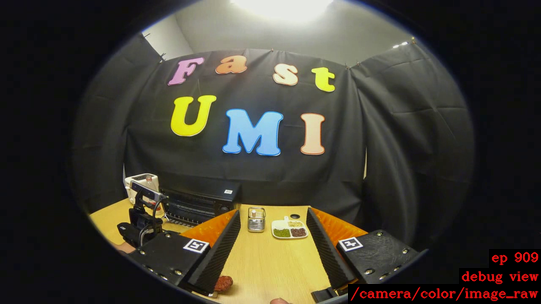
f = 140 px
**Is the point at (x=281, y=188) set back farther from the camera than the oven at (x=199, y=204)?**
yes

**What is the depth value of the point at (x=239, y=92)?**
77.8 cm

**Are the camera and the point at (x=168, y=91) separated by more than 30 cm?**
yes

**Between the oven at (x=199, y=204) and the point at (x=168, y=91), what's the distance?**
95.4 cm

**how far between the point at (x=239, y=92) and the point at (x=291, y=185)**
74.9 cm

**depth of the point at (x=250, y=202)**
77.7 cm

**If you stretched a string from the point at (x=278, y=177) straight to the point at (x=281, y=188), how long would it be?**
7.3 cm

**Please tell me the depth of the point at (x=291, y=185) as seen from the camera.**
80.1 cm

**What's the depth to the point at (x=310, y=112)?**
82.9 cm

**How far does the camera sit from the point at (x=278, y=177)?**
79.7 cm

